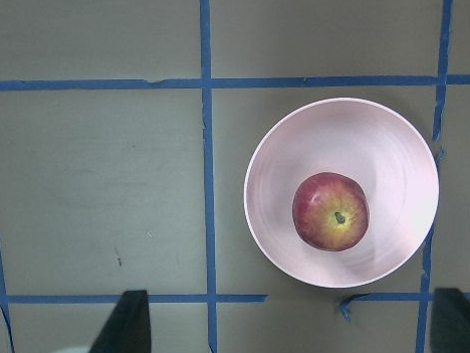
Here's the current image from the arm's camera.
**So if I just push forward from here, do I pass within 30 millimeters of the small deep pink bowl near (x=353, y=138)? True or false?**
false

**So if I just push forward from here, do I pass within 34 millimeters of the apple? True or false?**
false

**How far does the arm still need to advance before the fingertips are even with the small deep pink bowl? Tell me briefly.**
Estimated 333 millimeters.

